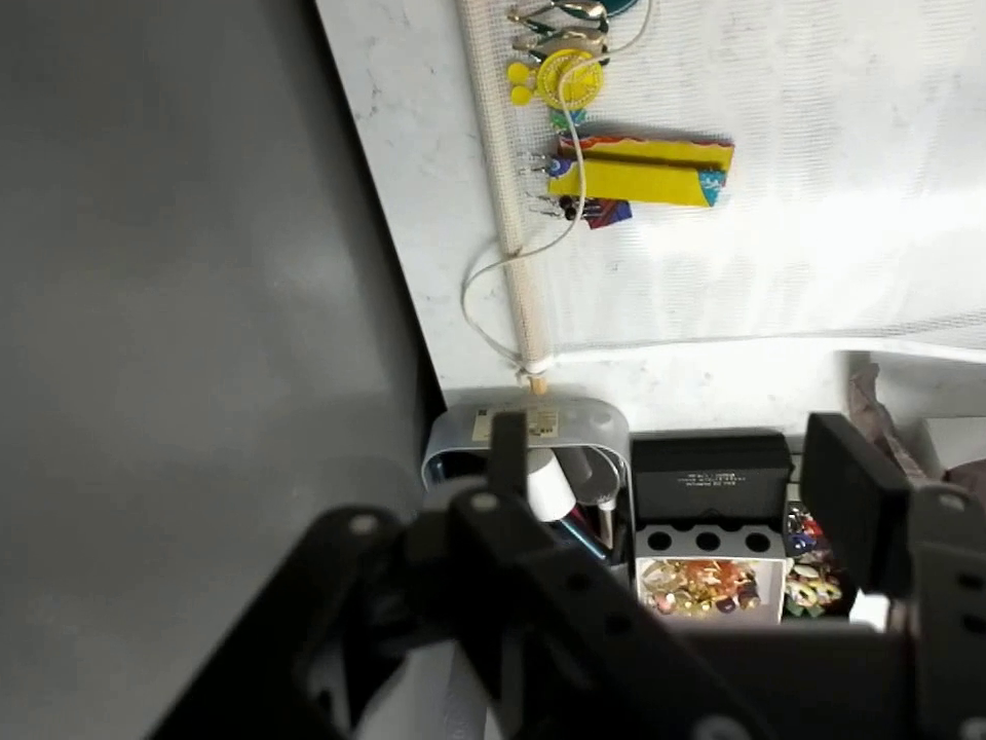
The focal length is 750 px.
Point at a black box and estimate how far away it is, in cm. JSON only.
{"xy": [710, 479], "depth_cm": 56.2}
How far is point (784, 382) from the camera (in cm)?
54.2
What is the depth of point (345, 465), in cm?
44.3
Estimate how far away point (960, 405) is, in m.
0.540
